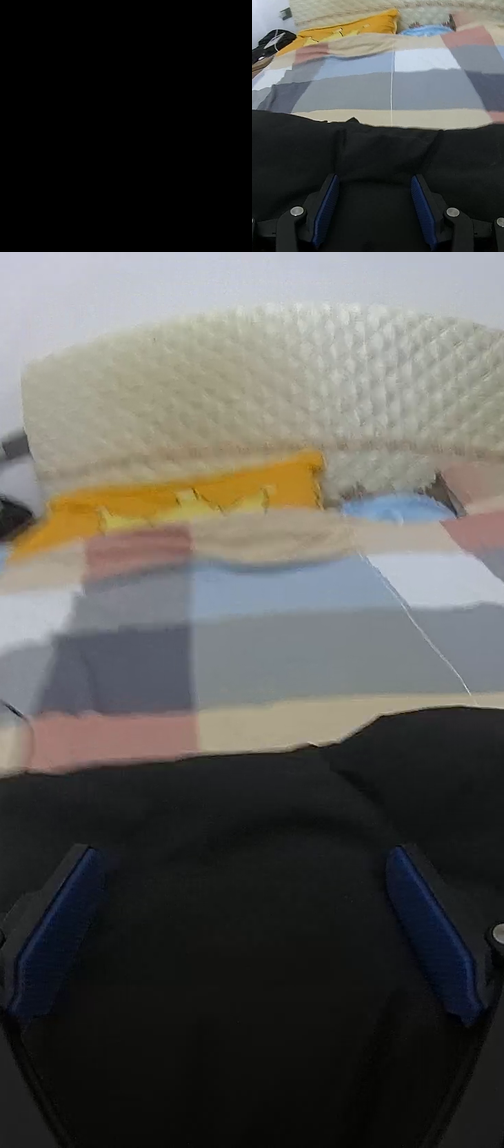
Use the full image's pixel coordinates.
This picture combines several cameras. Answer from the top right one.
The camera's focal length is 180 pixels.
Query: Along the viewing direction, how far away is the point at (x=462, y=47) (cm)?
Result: 50.3 cm
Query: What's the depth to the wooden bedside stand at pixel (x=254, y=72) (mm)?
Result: 940 mm
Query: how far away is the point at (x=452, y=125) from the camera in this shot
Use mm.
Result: 287 mm
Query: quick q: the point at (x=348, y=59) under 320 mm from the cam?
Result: No
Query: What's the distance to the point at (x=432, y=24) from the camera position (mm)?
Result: 773 mm
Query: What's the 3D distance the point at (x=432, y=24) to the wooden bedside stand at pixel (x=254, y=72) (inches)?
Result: 44.8 in
